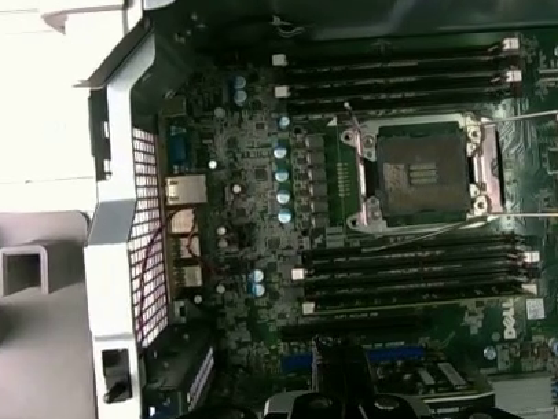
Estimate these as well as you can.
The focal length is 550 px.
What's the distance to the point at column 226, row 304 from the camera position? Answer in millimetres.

358 millimetres.

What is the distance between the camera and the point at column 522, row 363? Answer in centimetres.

35.6 centimetres.

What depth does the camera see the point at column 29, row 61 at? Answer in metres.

0.375 metres.

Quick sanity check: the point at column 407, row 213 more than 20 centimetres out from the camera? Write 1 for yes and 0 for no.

1

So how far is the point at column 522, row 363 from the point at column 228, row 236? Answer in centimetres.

21.0 centimetres.

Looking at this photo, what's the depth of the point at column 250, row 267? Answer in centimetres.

35.6 centimetres.

